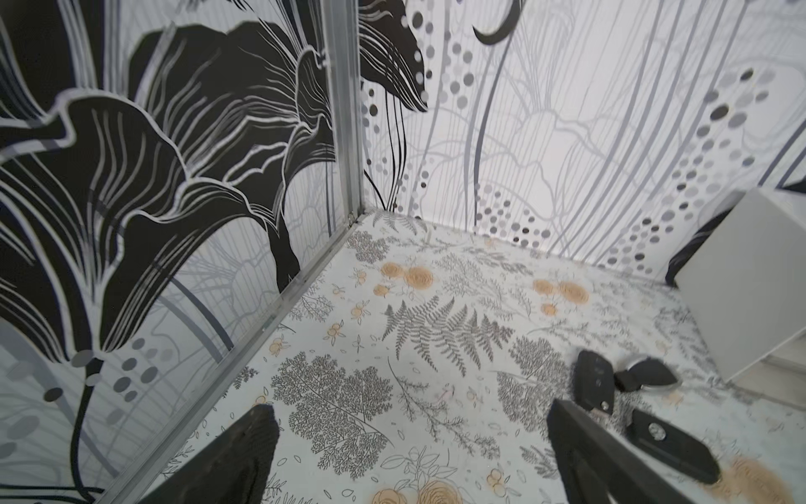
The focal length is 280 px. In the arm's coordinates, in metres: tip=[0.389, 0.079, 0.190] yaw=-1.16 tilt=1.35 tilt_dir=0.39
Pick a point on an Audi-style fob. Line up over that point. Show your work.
Audi-style fob: at (653, 434)
Going straight down, the gripper lands: below the image
Gap right in the image ≈ 0.242 m
Gap up in the image ≈ 0.060 m
Image right, in the arm's axes = (cos(yaw), sin(yaw)) = (cos(-1.16), sin(-1.16)) = (0.399, -0.917)
Image up, in the arm's axes = (-sin(yaw), cos(yaw)) = (0.917, 0.399)
Move = gap right × image right + gap up × image up = 0.242 × (0.399, -0.917) + 0.060 × (0.917, 0.399) = (0.152, -0.198) m
Target = tip + move = (0.389, 0.079) + (0.152, -0.198) = (0.541, -0.119) m
Length of the move = √(0.152² + (-0.198)²) = 0.250 m
Already lined up (within 0.02 m)? 0.250 ≥ 0.02, so no
